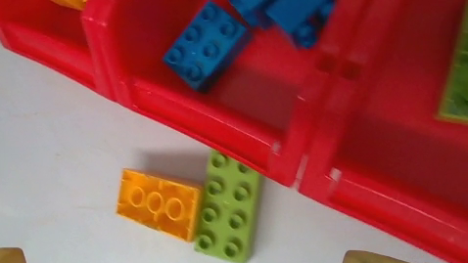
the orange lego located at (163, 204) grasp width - 3.1 cm.
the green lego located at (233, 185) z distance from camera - 22.4 cm.
